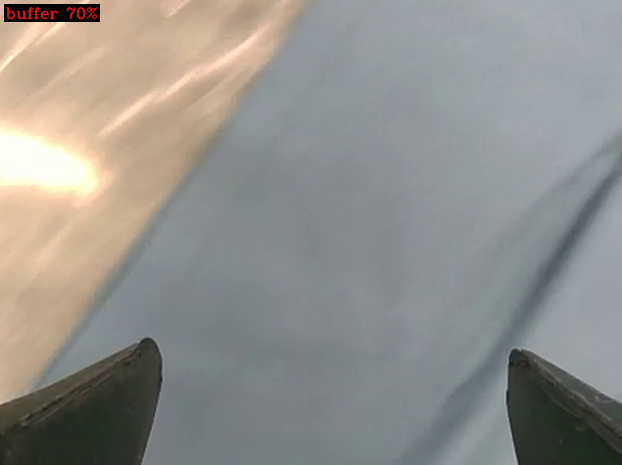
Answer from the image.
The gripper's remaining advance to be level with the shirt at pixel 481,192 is 7 inches.
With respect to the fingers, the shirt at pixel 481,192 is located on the right.
